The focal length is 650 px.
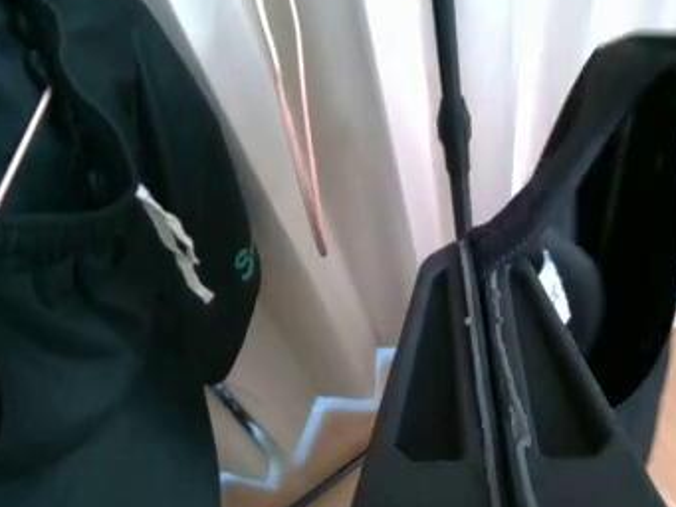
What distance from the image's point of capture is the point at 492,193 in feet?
3.706

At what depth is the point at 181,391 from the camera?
0.607 meters

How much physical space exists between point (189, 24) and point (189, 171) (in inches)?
5.62

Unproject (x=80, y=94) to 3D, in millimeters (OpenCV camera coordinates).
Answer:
(-197, -124, 547)

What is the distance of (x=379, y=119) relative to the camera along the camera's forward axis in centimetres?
87.0

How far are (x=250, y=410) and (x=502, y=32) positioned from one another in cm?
75.8

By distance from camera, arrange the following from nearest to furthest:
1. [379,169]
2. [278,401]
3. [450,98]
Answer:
[450,98] → [379,169] → [278,401]

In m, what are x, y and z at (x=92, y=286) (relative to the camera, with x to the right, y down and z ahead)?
(-0.181, 0.025, 0.515)

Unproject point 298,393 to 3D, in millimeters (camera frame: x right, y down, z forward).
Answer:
(-72, 280, 1301)

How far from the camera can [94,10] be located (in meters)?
0.586

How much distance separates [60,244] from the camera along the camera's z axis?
49.7 centimetres

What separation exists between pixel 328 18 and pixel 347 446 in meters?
0.890

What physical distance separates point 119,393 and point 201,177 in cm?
27.2

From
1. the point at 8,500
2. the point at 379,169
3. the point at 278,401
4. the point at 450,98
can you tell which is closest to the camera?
the point at 8,500

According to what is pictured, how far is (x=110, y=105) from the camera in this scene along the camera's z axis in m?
0.602

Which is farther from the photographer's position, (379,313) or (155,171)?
(379,313)

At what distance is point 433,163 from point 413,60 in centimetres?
22.4

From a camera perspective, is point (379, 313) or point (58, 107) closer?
point (58, 107)

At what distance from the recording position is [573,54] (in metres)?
0.999

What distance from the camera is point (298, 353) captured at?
1.226m

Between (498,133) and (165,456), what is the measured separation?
27.79 inches

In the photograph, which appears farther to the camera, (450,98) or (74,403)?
(450,98)

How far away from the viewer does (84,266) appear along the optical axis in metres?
0.515
